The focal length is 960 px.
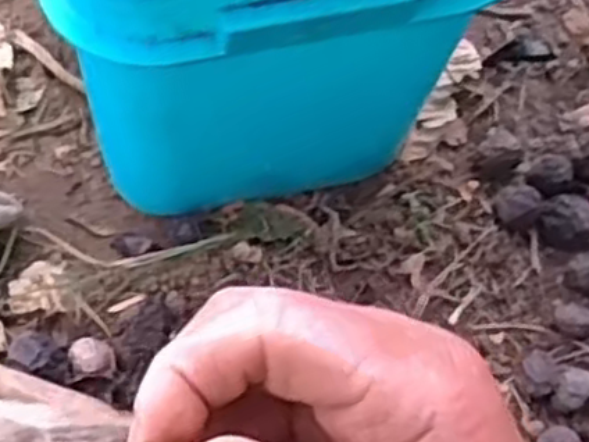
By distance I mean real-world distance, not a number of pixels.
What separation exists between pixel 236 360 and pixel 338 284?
60.0 centimetres

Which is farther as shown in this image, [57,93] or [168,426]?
[57,93]

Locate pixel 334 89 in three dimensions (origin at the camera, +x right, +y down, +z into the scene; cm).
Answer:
(3.1, -10.4, 77.4)

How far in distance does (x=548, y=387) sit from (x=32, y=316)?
412 millimetres

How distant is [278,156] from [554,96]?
0.314m

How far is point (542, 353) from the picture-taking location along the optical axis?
2.588 feet

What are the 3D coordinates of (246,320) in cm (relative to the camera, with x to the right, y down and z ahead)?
(-1.0, 2.1, 20.4)

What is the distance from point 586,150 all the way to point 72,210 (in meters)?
0.455

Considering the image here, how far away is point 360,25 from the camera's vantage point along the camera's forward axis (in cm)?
60.7

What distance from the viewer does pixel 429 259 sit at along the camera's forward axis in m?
0.824

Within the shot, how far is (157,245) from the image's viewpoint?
31.88 inches

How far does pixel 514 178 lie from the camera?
0.883m

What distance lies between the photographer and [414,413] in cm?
20.3

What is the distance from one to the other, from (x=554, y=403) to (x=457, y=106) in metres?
0.296

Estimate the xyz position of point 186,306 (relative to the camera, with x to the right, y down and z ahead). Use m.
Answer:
(-0.087, 0.070, 0.775)

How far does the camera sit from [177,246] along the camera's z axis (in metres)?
0.808

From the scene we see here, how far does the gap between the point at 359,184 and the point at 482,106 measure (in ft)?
0.492

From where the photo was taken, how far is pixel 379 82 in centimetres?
78.0

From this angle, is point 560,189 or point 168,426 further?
point 560,189

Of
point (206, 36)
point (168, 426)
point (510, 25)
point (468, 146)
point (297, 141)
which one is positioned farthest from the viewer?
point (510, 25)

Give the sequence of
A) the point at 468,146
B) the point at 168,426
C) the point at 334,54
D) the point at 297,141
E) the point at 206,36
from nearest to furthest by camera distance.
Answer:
the point at 168,426 < the point at 206,36 < the point at 334,54 < the point at 297,141 < the point at 468,146

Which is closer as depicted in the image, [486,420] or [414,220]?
[486,420]

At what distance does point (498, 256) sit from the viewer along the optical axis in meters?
0.846
